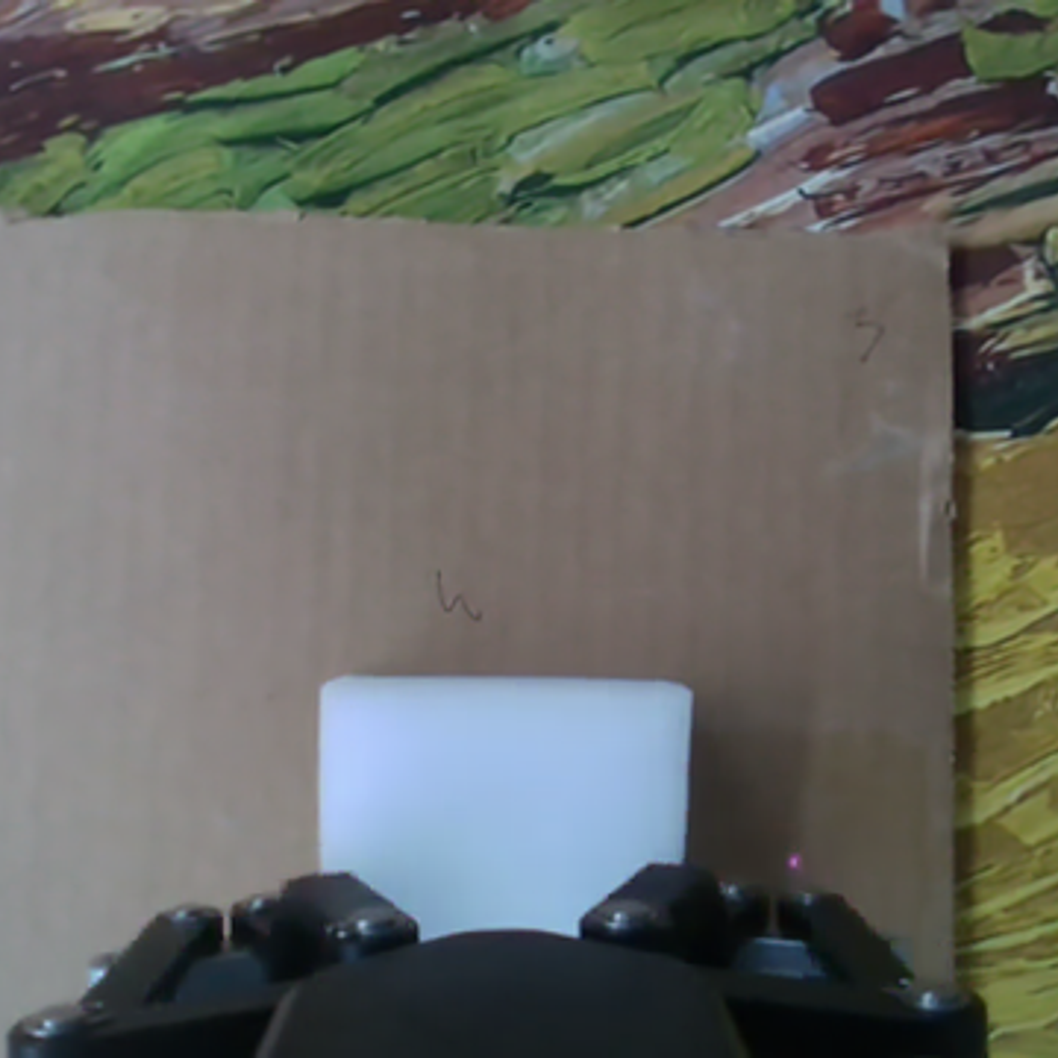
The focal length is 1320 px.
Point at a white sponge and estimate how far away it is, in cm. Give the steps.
Position in the image: (504, 783)
Edges: (321, 806), (686, 806)
Span in the image = 686 - 321 = 365 px
True span ≈ 6.7 cm
Depth = focal length × true span / span in the image = 1320 × 6.7 / 365 = 24.2 cm
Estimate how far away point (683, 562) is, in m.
0.28
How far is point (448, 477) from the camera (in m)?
0.28
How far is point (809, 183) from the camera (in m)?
0.29
